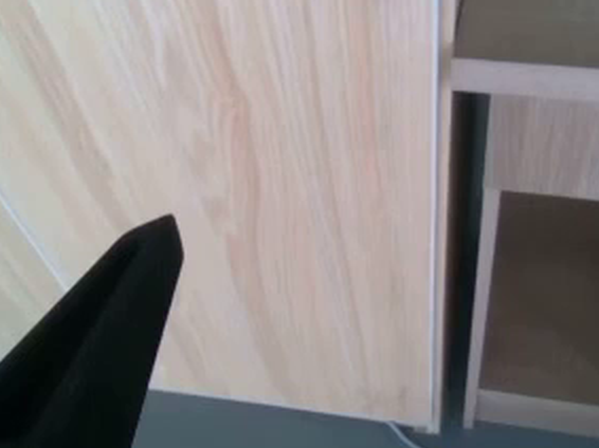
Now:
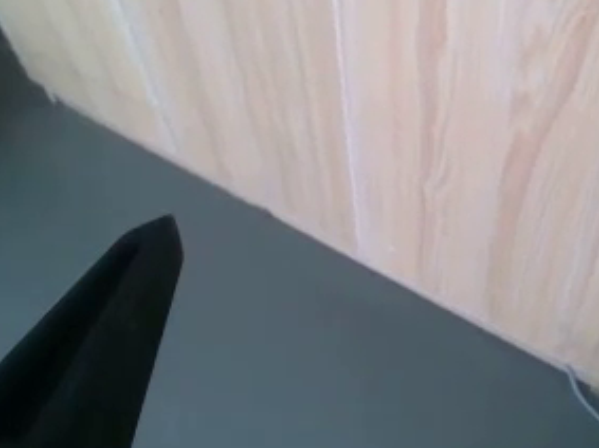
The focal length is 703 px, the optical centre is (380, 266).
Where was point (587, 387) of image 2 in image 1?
[410, 429]
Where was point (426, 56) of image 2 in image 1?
[97, 186]
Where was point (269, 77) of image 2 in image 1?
out of view
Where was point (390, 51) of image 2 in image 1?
[57, 190]
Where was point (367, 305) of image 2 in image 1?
[164, 425]
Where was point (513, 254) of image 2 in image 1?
[281, 342]
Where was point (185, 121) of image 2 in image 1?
out of view
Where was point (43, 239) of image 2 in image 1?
out of view
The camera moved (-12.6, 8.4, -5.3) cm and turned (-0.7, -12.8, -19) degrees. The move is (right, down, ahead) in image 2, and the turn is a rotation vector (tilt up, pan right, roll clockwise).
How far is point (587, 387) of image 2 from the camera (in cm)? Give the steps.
Match in image 1: (410, 429)
Lens distortion: small
Without the rotation = (410, 429) rotated by (0.7, 12.8, 19) degrees = (513, 451)
Shift in x = 513 - 587 = -74 px
Pixels from centre = 513 - 380 = 133 px
Depth = (focal length * move right - pixels from centre * move ahead) / shift = (703 * (-12.6) - 133 * (-5.3)) / (-74) = (-8857.8 - (-704.9)) / (-74) = -8152.9 / (-74) = 110.2 cm
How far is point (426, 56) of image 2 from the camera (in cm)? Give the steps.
Match in image 1: (97, 186)
Lens distortion: small
Without the rotation = (97, 186) rotated by (0.7, 12.8, 19) degrees = (304, 124)
Shift in x = 304 - 426 = -122 px
Pixels from centre = 304 - 380 = -76 px
Depth = (focal length * move right - pixels from centre * move ahead) / shift = (703 * (-12.6) - (-76) * (-5.3)) / (-122) = (-8857.8 - 402.8) / (-122) = -9260.6 / (-122) = 75.9 cm
